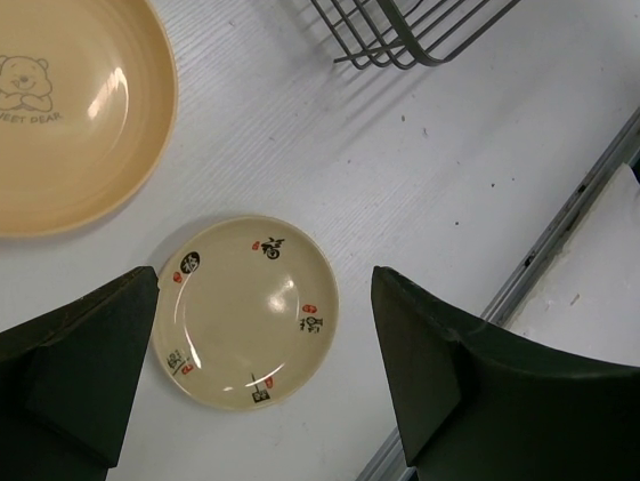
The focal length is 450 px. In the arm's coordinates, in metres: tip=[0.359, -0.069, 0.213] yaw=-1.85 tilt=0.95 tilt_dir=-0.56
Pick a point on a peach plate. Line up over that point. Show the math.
Peach plate: pixel (24, 85)
Spot straight below the gripper: (178, 252)
Offset right in the image: about -0.101 m
Offset up in the image: about 0.114 m
Image right, in the arm's axes = (cos(yaw), sin(yaw)) = (cos(-1.85), sin(-1.85)) = (-0.276, -0.961)
Image up, in the arm's axes = (-sin(yaw), cos(yaw)) = (0.961, -0.276)
Move = offset right * image right + offset up * image up = -0.101 * (-0.276, -0.961) + 0.114 * (0.961, -0.276) = (0.137, 0.066) m
New position = tip + move = (0.359, -0.069) + (0.137, 0.066) = (0.496, -0.003) m
Length of the move = sqrt(0.137^2 + 0.066^2) = 0.152 m
Lined up before moving (within 0.02 m)? 0.152 >= 0.02, so no
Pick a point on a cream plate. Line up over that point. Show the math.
Cream plate: pixel (245, 311)
Spot straight below the gripper: (178, 252)
Offset right in the image: about 0.054 m
Offset up in the image: about -0.049 m
Image right, in the arm's axes = (cos(yaw), sin(yaw)) = (cos(-1.85), sin(-1.85)) = (-0.276, -0.961)
Image up, in the arm's axes = (-sin(yaw), cos(yaw)) = (0.961, -0.276)
Move = offset right * image right + offset up * image up = 0.054 * (-0.276, -0.961) + (-0.049) * (0.961, -0.276) = (-0.062, -0.038) m
New position = tip + move = (0.359, -0.069) + (-0.062, -0.038) = (0.297, -0.107) m
Length of the move = sqrt((-0.062)^2 + (-0.038)^2) = 0.073 m
Lined up before moving (within 0.02 m)? 0.073 >= 0.02, so no
